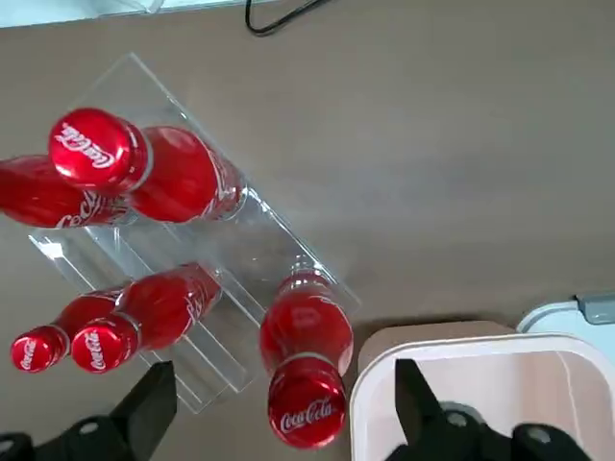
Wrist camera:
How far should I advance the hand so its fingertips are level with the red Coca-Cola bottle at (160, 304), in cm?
8.9 centimetres.
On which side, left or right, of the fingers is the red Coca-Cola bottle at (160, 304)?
Left.
